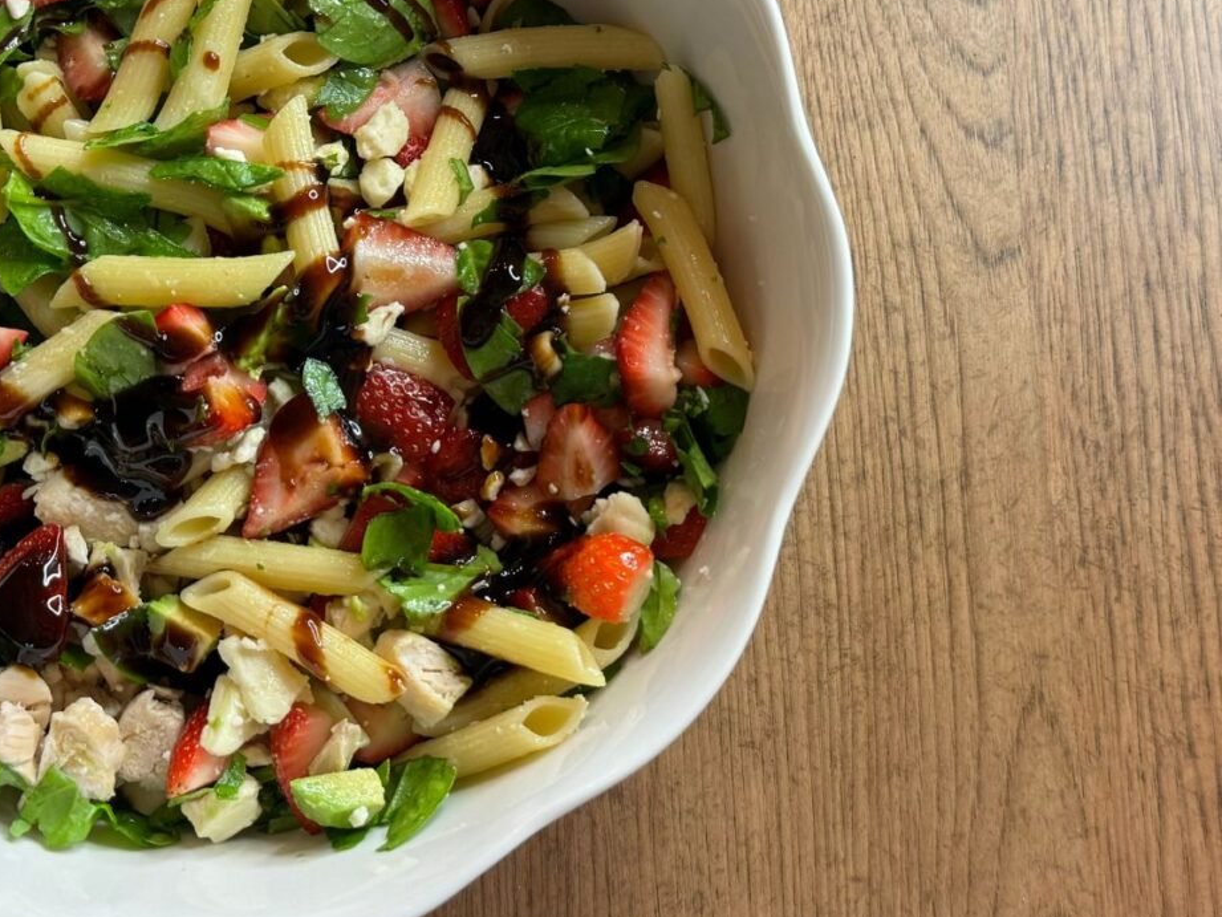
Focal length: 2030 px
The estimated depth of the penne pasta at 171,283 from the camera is 42.8cm.
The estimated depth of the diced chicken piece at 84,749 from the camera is 42.9cm.
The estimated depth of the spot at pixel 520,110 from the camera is 45.8cm.
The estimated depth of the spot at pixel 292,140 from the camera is 43.7cm.
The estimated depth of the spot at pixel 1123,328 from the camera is 49.9cm.
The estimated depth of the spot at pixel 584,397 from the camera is 44.4cm.
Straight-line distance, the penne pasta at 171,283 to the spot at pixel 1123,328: 23.2cm.
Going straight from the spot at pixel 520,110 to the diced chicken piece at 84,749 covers 16.8cm.
